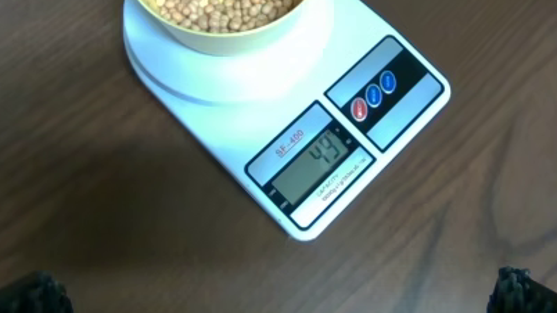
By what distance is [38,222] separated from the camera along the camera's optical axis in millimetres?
289

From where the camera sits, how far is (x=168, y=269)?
282 mm

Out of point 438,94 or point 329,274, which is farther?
point 438,94

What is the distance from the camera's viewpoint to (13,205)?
0.960 feet

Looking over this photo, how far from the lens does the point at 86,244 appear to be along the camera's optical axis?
285 millimetres

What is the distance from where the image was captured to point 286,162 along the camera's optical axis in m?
0.283

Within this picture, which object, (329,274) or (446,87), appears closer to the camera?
(329,274)

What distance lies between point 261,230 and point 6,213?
0.541ft

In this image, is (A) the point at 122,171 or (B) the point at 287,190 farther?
(A) the point at 122,171

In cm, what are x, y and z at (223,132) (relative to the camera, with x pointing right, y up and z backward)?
(-3.5, 1.6, -28.5)

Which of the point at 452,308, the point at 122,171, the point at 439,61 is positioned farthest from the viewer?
the point at 439,61

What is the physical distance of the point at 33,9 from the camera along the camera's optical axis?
33.8cm

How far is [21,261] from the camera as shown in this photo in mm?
282

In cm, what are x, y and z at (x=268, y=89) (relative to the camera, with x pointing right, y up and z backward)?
(-0.7, 4.3, -28.5)

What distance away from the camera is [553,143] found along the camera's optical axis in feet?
1.020

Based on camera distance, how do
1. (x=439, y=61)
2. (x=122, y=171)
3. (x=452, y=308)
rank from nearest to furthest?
1. (x=452, y=308)
2. (x=122, y=171)
3. (x=439, y=61)

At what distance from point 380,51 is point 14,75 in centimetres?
26.0

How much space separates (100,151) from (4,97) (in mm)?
83

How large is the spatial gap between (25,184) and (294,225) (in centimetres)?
17.9

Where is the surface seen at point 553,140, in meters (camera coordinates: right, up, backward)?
(0.192, 0.011, -0.311)

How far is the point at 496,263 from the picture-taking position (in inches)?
11.23

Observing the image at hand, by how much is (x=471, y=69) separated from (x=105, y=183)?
0.887 ft

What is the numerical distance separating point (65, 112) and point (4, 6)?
10.7cm
